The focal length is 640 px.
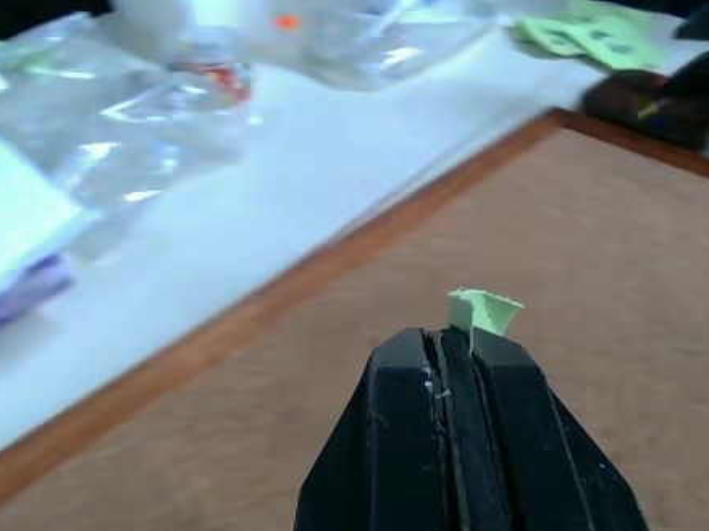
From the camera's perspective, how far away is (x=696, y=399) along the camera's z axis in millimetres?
223

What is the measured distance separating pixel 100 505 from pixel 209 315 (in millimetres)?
98

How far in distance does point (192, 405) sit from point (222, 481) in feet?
0.116

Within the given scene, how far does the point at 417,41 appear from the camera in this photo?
47.9cm

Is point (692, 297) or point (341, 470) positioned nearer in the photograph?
point (341, 470)

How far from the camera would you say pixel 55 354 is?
26.5cm

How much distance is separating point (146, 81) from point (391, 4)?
18.1 cm

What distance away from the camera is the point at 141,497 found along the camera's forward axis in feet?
0.656

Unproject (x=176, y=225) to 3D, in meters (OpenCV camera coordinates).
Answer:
(-0.092, -0.021, 0.336)

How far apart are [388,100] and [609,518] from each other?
41.6 cm

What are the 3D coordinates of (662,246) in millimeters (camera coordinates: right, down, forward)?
(145, -9, 295)

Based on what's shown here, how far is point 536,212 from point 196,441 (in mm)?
199

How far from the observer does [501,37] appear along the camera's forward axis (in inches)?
21.75

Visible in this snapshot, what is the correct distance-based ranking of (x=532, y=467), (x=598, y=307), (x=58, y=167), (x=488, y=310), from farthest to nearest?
(x=58, y=167), (x=598, y=307), (x=488, y=310), (x=532, y=467)

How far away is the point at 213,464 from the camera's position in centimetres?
20.9

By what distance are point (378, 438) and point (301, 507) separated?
0.010 m

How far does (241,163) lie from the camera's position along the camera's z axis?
15.10 inches

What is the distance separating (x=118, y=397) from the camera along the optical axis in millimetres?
233

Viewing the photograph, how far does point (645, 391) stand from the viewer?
0.744 feet

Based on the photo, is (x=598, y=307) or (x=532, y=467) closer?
(x=532, y=467)

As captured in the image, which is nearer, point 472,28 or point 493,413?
point 493,413

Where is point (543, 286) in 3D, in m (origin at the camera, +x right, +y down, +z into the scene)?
(0.082, 0.009, 0.274)

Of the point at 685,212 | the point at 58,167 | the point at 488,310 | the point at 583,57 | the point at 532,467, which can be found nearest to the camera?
the point at 532,467
